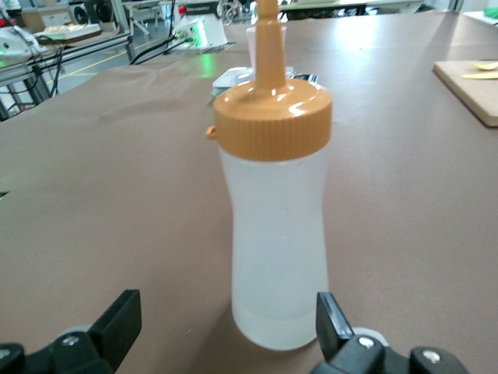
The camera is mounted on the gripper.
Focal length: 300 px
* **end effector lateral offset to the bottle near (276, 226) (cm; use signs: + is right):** 2.3
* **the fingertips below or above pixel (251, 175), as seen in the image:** below
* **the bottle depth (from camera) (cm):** 14.4
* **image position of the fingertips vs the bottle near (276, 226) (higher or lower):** lower
